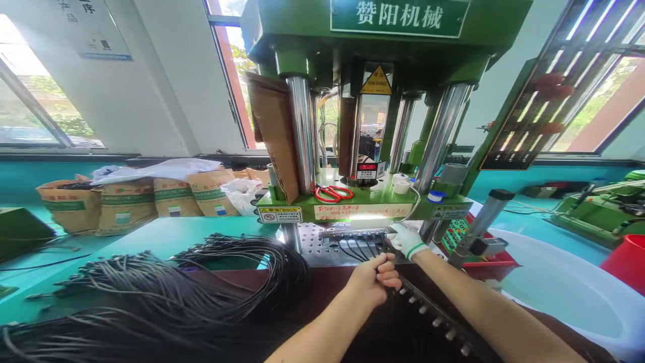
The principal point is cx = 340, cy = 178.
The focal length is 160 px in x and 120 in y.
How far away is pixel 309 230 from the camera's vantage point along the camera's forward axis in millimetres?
533

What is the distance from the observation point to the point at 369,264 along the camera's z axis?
28.6 centimetres

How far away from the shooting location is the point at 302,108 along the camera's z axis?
0.26m

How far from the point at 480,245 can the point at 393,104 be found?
1.390 ft

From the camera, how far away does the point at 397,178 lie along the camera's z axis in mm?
399

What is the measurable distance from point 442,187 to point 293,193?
12.39 inches

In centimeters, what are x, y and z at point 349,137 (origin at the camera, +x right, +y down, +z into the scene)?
(2.4, -14.1, 40.7)

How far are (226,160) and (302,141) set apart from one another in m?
2.07

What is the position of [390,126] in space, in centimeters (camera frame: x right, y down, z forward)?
(11.2, -15.6, 35.4)

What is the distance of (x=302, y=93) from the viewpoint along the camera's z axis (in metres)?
0.25

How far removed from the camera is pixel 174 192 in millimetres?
1493

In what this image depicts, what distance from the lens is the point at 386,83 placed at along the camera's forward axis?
0.27 metres

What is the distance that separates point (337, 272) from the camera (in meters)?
0.38

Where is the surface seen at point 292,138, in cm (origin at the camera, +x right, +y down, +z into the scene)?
(-8.7, -9.8, 28.6)

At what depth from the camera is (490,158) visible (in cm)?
31.2
